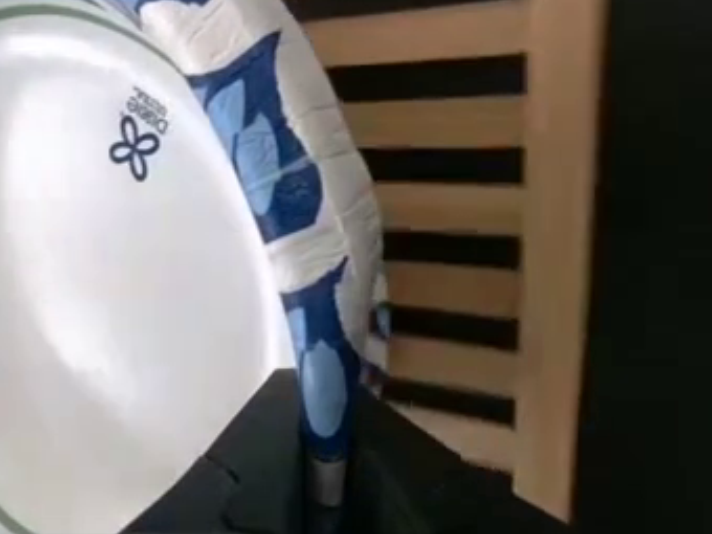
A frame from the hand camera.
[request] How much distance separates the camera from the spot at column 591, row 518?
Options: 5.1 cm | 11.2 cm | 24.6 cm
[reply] 24.6 cm
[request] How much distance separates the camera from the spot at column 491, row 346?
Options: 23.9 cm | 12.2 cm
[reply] 23.9 cm
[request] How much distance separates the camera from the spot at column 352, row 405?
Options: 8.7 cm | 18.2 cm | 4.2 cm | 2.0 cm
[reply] 8.7 cm
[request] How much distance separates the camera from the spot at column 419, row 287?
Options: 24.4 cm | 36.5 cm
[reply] 24.4 cm
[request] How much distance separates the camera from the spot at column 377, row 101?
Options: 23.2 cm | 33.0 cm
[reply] 23.2 cm
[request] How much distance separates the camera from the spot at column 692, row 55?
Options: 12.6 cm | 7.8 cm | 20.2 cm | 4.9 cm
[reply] 20.2 cm
